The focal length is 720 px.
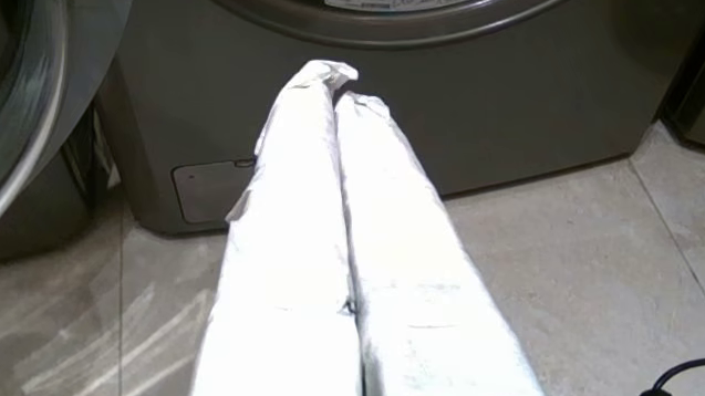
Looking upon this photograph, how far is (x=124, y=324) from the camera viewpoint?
31.66 inches

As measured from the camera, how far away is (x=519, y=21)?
696mm

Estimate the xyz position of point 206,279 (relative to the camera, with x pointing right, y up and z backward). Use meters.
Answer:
(-0.171, -0.092, -0.838)

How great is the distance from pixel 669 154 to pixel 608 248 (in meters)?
0.176

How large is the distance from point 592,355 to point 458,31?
0.374 metres

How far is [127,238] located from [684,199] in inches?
26.64

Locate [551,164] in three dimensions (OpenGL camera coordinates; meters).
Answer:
(0.237, 0.044, -0.913)

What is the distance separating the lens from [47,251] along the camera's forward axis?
0.847 meters

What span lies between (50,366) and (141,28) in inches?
15.89

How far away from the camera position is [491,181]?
90.9 centimetres

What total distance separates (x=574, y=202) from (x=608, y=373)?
0.215 metres

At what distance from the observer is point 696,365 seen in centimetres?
80.6

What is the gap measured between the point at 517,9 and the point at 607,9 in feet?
0.308

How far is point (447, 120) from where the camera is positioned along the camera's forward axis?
0.787 meters

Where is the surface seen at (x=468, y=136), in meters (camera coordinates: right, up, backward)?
(0.126, 0.071, -0.824)

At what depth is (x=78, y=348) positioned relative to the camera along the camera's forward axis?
0.787 m

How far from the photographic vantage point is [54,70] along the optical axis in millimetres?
461

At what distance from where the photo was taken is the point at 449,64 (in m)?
0.719

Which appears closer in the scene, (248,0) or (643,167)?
(248,0)

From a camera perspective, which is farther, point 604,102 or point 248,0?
point 604,102
